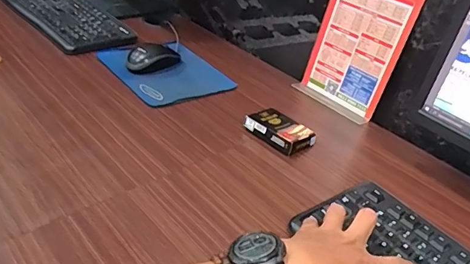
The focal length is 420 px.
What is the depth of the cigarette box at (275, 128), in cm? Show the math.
Endpoints: (248, 114), (308, 147)
True size ≈ 10.2 cm
Size in the image = √((308 - 248)² + (147 - 114)²) = 68 px
Distance from the camera = focal length × true size / size in the image = 420 × 10.2 / 68 = 63.0 cm
